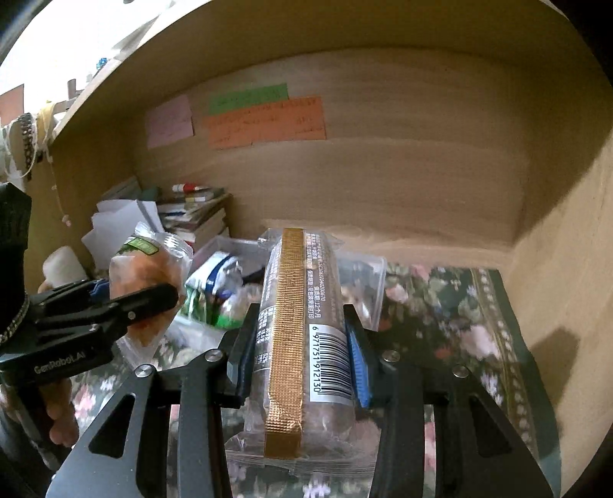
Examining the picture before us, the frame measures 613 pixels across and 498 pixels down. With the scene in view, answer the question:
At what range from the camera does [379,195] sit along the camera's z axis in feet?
1.056

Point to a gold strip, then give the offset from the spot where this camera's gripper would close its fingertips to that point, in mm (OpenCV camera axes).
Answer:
(291, 337), offset (-5, -5, -42)

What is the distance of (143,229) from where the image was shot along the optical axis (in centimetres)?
15.4

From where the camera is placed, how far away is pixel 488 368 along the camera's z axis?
180mm

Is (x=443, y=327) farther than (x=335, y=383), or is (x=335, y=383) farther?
(x=443, y=327)

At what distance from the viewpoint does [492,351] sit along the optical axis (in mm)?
196

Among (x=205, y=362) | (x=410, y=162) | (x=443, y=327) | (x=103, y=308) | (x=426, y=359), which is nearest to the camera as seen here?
(x=205, y=362)

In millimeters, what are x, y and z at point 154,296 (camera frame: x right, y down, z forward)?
(-91, 26, 127)

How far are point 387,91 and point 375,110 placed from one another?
0.103 feet

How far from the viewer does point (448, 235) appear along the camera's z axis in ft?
1.028

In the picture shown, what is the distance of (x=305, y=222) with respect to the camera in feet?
1.276

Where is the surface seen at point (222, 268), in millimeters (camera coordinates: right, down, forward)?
(-96, 17, 279)

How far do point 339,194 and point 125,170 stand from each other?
482 millimetres

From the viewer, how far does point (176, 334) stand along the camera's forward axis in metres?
0.258

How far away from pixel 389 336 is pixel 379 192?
19.6cm

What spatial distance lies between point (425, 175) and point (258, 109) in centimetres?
25.8

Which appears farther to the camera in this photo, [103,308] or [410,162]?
[410,162]

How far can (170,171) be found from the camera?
41.4 cm
